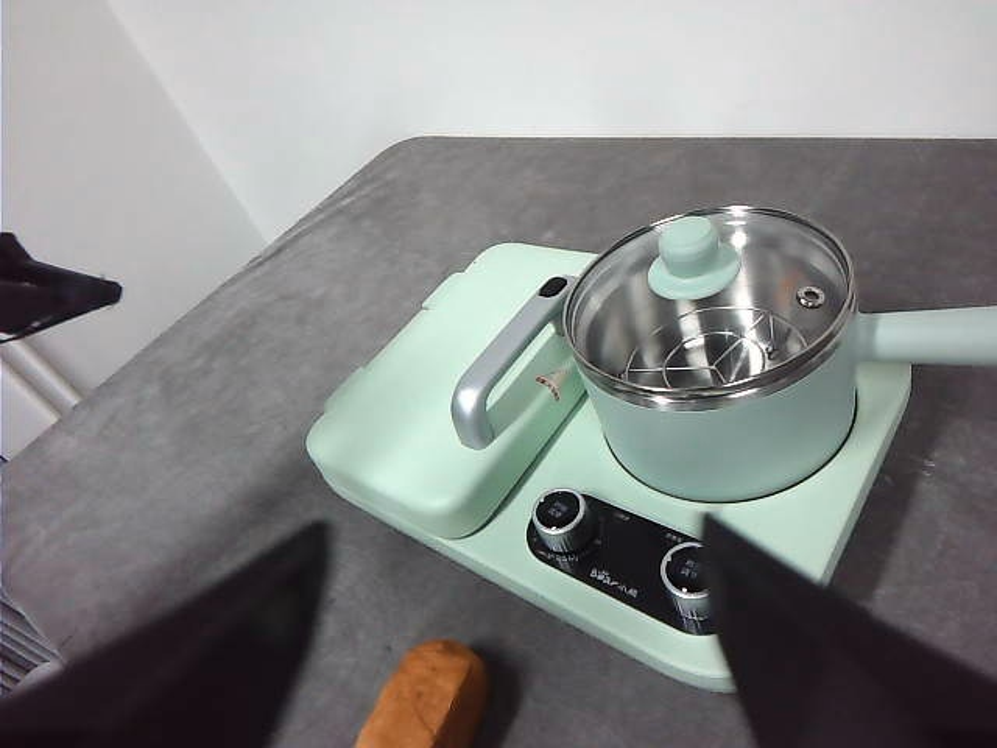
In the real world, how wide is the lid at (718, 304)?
15.1 centimeters
